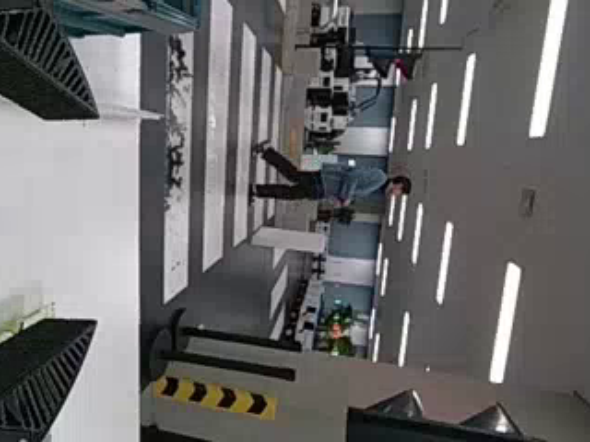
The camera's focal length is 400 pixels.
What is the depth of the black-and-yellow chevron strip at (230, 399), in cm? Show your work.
Actual size ≈ 76.2 cm
Opposite edges: (156, 385), (275, 409)
Size in the image = sqrt((275 - 156)^2 + (409 - 385)^2) = 121 px
Distance from the camera = focal length * actual size / size in the image = 400 * 76.2 / 121 = 251.9 cm
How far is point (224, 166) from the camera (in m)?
3.66
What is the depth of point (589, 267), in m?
2.61
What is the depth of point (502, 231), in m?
4.04
